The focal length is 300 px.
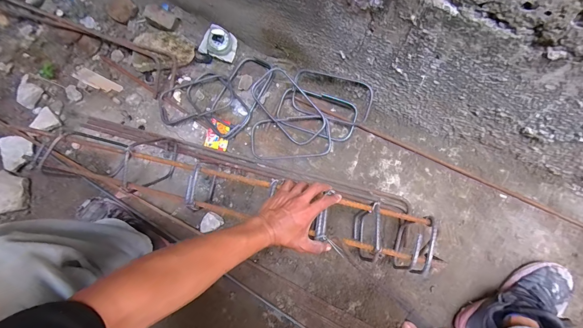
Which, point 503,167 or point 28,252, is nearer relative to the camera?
point 28,252

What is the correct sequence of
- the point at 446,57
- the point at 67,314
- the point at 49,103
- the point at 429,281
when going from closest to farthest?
1. the point at 67,314
2. the point at 446,57
3. the point at 429,281
4. the point at 49,103

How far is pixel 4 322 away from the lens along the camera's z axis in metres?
0.24

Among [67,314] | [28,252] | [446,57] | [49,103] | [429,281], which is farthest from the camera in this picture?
[49,103]

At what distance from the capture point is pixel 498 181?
0.76 metres

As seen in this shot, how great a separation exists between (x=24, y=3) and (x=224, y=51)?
627mm

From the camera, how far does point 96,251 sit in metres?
0.43

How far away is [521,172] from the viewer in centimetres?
74.6

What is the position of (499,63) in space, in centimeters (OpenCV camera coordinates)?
(35.1, -17.1, 50.4)

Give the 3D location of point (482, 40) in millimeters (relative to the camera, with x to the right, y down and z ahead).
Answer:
(308, -199, 481)

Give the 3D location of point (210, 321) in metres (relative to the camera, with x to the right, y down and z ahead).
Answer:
(-0.190, 0.367, 0.697)

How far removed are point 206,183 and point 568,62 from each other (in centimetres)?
75.0

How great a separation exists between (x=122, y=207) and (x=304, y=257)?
468 millimetres

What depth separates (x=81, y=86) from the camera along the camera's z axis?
2.802 feet

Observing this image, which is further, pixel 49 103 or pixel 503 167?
pixel 49 103

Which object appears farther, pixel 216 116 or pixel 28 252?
pixel 216 116

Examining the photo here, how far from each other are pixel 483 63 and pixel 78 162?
3.137 feet

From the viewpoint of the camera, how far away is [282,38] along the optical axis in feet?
2.46

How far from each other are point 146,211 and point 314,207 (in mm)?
511

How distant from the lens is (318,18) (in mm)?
621

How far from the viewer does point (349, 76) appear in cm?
72.7

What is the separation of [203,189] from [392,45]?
0.56 meters

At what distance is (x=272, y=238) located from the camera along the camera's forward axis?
492 millimetres
